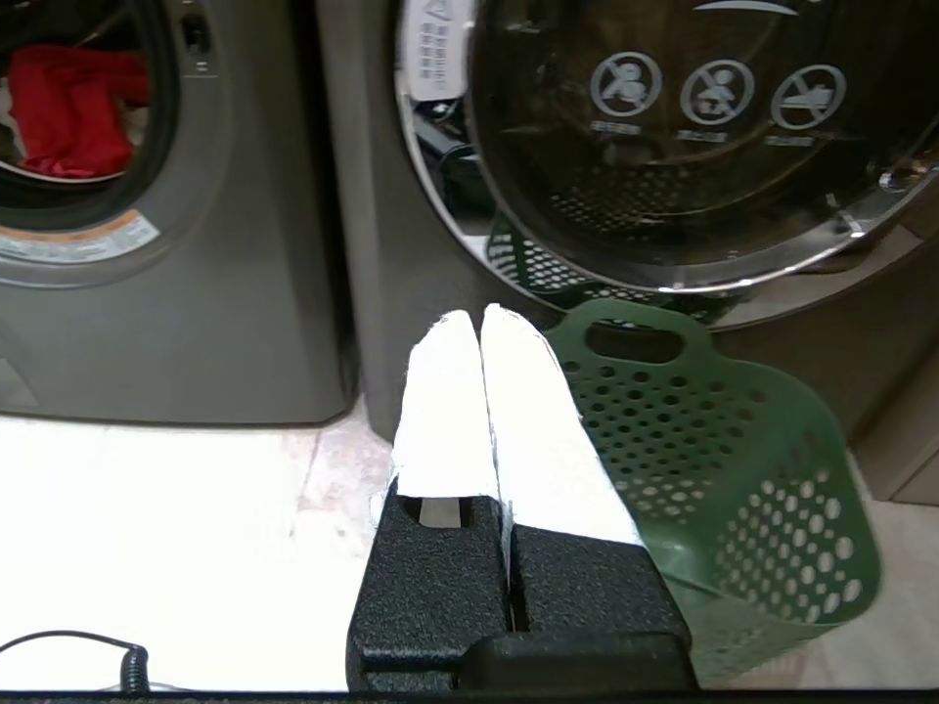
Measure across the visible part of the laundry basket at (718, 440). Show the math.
Real size ~ 30.8 cm
Endpoints: (658, 308), (809, 640)
Size in pixels = sqrt((809 - 658)**2 + (640 - 308)**2) = 365 px
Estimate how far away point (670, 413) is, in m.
0.70
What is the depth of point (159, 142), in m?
0.66
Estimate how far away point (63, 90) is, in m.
0.85
